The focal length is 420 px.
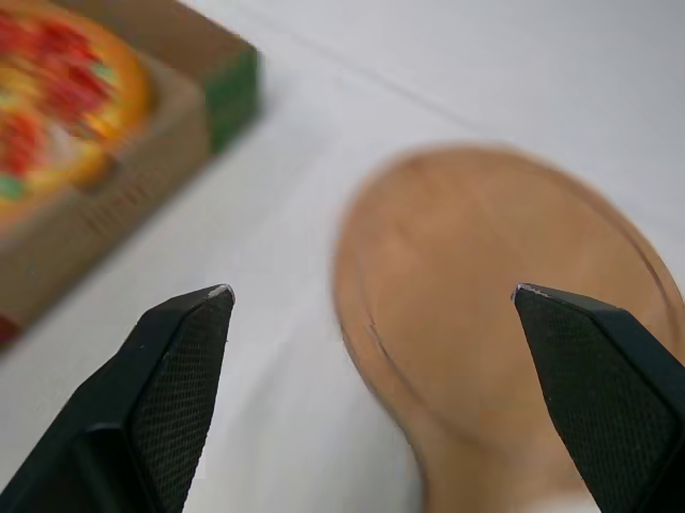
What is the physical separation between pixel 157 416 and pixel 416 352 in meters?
0.15

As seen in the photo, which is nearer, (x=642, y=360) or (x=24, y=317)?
(x=642, y=360)

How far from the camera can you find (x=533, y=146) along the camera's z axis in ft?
0.96

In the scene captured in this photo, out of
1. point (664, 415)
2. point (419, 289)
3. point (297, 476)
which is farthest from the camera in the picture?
point (419, 289)

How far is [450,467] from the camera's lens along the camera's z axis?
17.4cm

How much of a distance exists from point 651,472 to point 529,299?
44mm

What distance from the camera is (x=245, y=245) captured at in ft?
0.71

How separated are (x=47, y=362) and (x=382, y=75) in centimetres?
26.4

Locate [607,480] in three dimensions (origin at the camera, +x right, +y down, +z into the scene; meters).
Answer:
(0.044, 0.037, 0.070)

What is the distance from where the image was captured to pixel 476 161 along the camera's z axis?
0.27m

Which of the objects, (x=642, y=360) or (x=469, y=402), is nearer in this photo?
(x=642, y=360)

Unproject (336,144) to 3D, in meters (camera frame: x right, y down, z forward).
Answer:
(-0.005, -0.071, 0.260)

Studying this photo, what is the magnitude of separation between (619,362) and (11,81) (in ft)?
0.92

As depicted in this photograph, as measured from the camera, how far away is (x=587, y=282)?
23.7 centimetres

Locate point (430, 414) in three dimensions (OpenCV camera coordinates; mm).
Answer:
(38, 69, 184)

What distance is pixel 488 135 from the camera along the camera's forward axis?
290 mm

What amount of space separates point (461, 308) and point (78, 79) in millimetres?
232

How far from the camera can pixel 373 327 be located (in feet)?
0.65

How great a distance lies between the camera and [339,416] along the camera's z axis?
18.2 cm

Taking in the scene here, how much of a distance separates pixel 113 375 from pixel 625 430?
0.263 feet

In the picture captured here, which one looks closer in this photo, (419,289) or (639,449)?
(639,449)

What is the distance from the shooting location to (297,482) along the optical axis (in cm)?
16.7

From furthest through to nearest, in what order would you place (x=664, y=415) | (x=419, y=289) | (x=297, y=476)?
(x=419, y=289) > (x=297, y=476) > (x=664, y=415)
